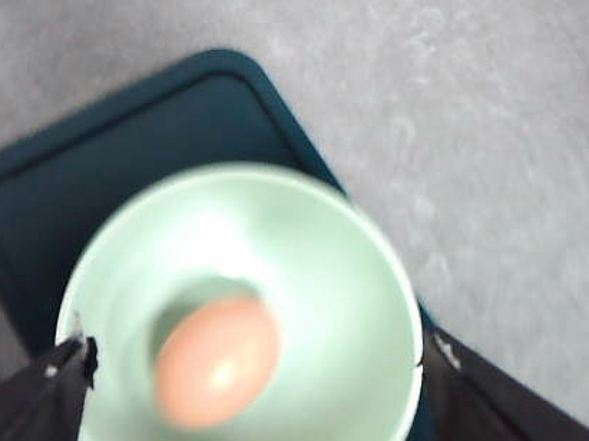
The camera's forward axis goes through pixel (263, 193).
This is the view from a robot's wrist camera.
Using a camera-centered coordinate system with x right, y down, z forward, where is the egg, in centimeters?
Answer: [-1.9, 7.1, 27.9]
